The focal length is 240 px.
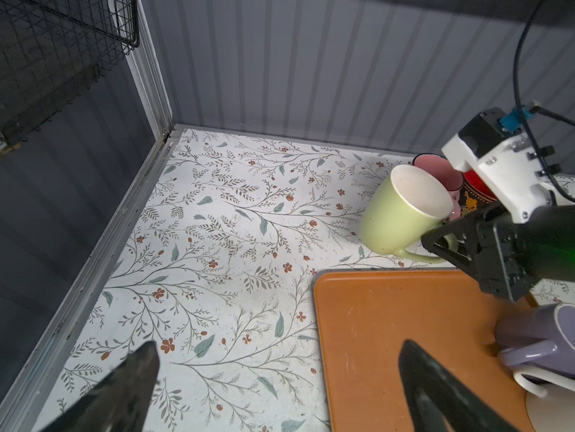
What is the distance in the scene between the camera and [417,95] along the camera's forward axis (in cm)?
56.1

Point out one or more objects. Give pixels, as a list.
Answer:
- purple mug (567,337)

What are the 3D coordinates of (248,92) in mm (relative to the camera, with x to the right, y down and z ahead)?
(-94, -276, 577)

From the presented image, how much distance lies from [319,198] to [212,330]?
12.24 inches

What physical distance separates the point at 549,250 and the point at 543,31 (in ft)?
1.67

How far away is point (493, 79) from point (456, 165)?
0.45 metres

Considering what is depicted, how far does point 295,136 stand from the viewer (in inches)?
25.99

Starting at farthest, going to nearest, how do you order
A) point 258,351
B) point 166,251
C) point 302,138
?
point 302,138 → point 166,251 → point 258,351

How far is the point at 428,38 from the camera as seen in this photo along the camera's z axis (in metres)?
0.48

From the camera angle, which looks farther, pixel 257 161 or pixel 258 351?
pixel 257 161

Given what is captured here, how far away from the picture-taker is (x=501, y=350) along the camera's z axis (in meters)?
0.38

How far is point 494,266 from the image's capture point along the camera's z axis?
20.9 centimetres

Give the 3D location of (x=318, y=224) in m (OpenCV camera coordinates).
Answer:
(0.061, 0.015, 0.483)

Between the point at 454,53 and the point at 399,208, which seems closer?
the point at 399,208

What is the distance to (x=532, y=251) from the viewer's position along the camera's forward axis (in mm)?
203

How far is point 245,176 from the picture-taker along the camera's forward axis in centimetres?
53.2

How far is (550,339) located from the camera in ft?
1.05

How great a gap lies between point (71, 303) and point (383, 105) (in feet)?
2.37
